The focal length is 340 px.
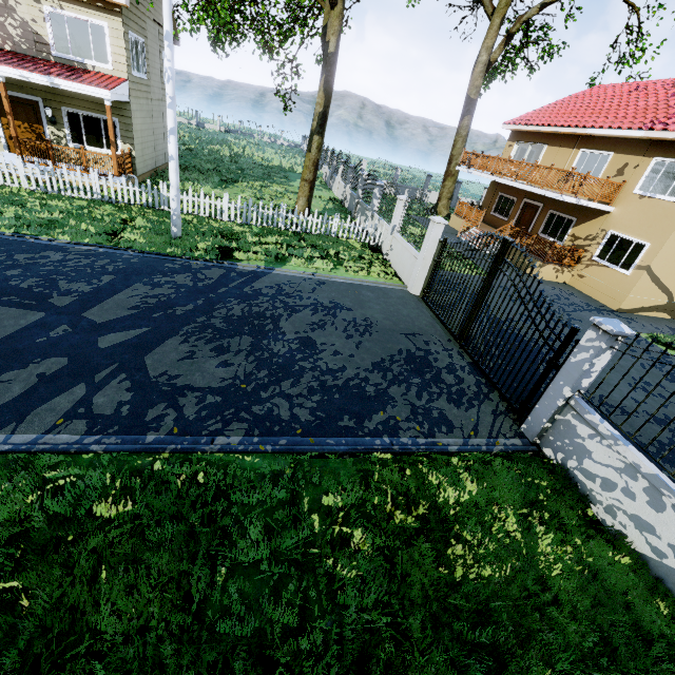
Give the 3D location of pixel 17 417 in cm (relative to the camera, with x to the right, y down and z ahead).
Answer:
(-435, 108, 458)

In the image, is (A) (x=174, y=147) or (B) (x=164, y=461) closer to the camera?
(B) (x=164, y=461)

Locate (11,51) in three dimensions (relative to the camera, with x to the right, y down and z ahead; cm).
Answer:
(-1188, -1042, 1228)

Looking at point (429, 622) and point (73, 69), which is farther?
point (73, 69)

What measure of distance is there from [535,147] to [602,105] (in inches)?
206

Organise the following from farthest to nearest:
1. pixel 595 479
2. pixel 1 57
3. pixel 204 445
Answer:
1. pixel 1 57
2. pixel 595 479
3. pixel 204 445

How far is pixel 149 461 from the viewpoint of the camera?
4434mm

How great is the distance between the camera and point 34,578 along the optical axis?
3109mm

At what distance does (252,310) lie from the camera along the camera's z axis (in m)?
8.28

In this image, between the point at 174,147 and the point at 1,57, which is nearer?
the point at 174,147

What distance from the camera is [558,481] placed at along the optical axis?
18.0ft

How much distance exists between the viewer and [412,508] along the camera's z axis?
15.0 feet

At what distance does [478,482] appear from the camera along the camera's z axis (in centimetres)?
515

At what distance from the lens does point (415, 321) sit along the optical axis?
968cm

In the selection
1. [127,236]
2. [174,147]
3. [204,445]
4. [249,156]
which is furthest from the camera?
[249,156]

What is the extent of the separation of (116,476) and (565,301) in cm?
1671

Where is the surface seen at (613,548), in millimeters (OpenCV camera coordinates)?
(3917, 3003, 4793)

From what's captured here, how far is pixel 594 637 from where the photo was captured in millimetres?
3588

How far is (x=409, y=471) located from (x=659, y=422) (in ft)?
23.0

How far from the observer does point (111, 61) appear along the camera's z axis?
1293 centimetres

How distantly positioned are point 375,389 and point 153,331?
181 inches

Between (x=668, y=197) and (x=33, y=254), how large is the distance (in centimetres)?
2151

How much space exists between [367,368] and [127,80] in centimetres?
1514
